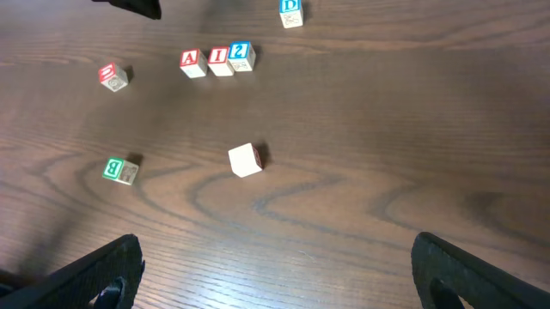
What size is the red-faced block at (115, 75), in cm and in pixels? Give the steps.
Actual size ≈ 4.1 cm
Edges: (101, 82), (124, 71)
Size in the image = √((124 − 101)² + (82 − 71)²) = 25 px
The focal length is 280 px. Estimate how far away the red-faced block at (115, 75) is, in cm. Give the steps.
Depth = focal length × actual size / size in the image = 280 × 4.1 / 25 = 45.9 cm
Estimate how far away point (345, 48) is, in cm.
38.9
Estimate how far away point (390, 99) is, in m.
0.347
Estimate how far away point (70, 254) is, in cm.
39.7
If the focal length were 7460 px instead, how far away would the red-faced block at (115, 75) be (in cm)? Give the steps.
Depth = focal length × actual size / size in the image = 7460 × 4.1 / 25 = 1223.4 cm
